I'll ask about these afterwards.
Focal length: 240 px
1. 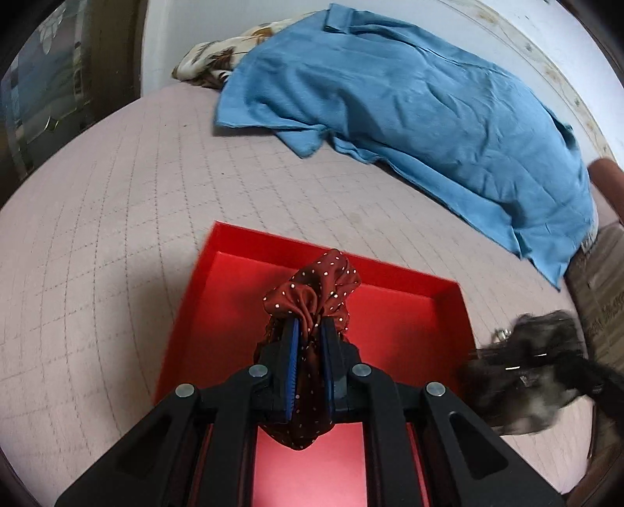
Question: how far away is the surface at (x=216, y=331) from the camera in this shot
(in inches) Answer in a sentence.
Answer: The camera is 6.0 in from the surface at (x=216, y=331).

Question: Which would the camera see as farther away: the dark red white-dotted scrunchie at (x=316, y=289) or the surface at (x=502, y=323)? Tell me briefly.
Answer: Probably the surface at (x=502, y=323).

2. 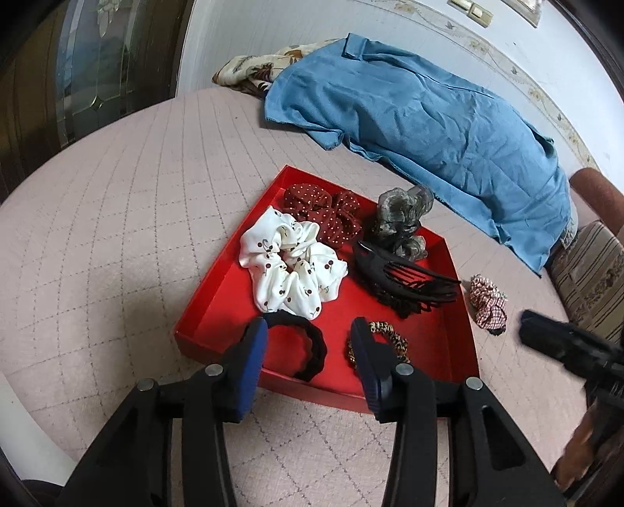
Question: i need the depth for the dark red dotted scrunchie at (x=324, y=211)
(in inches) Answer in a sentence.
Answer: I'd say 9.1 in.

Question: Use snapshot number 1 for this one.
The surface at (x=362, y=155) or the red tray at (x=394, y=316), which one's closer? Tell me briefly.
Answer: Should be the red tray at (x=394, y=316).

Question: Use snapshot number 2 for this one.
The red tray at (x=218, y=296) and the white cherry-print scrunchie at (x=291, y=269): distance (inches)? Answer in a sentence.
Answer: I'd say 2.3 in.

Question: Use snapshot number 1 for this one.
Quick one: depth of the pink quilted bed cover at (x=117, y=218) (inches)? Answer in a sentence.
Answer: That's 7.2 in.

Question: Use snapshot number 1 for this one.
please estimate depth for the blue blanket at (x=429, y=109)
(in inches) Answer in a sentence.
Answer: I'd estimate 12.7 in.

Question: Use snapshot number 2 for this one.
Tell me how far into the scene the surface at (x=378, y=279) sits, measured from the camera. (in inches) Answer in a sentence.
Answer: Its depth is about 8.2 in.

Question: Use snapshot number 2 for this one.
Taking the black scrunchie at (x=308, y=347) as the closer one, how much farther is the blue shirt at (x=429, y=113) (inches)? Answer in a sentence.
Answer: It's 11.5 in farther away.

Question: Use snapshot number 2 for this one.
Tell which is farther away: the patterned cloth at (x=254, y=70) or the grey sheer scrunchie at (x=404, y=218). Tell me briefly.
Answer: The patterned cloth, I'd say.

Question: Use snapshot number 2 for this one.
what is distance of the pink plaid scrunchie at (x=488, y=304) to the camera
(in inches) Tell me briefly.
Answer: Roughly 9.7 in from the viewpoint.

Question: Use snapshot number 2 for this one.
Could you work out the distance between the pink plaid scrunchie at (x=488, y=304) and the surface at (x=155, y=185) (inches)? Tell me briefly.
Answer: Roughly 17.4 in in a straight line.

